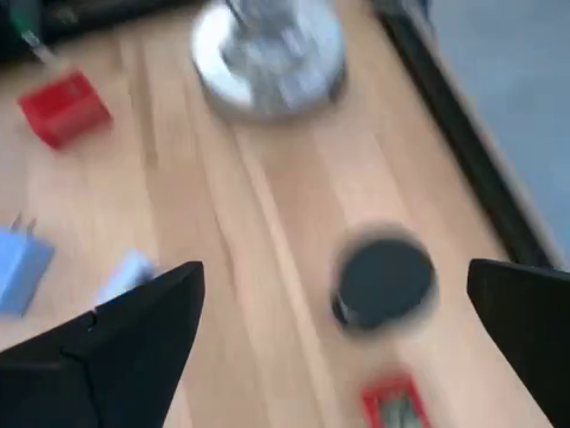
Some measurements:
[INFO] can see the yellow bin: No.
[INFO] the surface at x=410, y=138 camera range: 31 centimeters.
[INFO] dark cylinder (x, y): x=384, y=283
